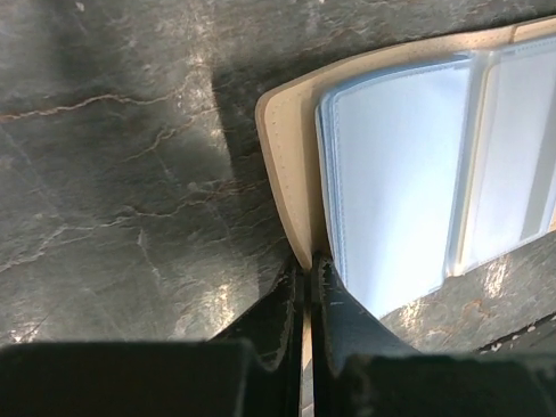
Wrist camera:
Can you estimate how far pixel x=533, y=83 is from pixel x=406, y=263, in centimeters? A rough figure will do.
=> Taking depth into account, pixel x=406, y=263 and pixel x=533, y=83 are 8 centimeters apart.
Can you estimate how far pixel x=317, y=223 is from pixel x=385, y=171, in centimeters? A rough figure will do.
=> Taking depth into account, pixel x=385, y=171 and pixel x=317, y=223 are 3 centimeters apart.
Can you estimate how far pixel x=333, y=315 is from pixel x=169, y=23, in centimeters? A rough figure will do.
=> Taking depth into account, pixel x=169, y=23 and pixel x=333, y=315 are 8 centimeters apart.
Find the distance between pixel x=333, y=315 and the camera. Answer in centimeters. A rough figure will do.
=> The z-distance from the camera to pixel x=333, y=315 is 9 centimeters.
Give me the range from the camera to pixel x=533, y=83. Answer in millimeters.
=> Seen from the camera, pixel x=533, y=83 lies at a depth of 160 millimeters.
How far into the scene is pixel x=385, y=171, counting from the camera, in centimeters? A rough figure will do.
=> From the lens, pixel x=385, y=171 is about 14 centimeters away.
